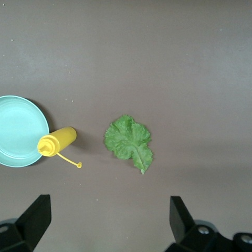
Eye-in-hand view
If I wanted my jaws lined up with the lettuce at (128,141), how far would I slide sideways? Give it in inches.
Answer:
right by 0.9 in
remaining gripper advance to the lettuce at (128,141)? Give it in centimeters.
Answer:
about 38.9 cm
